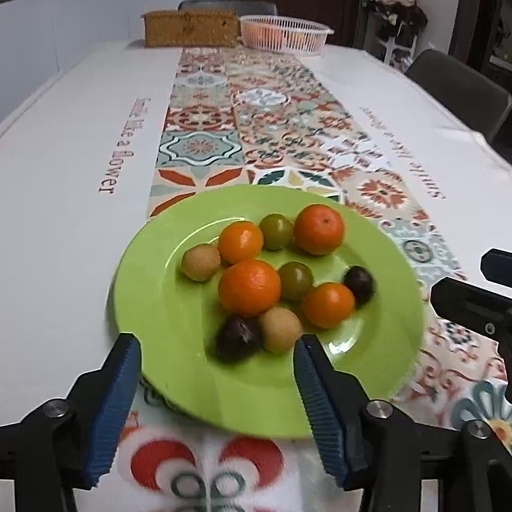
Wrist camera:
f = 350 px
I want the one farther from the camera, the patterned tile runner @ (257, 119) or the green plate @ (162, 310).
The patterned tile runner

Measure the width of the tan fruit @ (281, 329) from the image.
0.025m

What's the length of the vector from the long dining table @ (2, 228) to the tan fruit @ (281, 329)?
0.279m

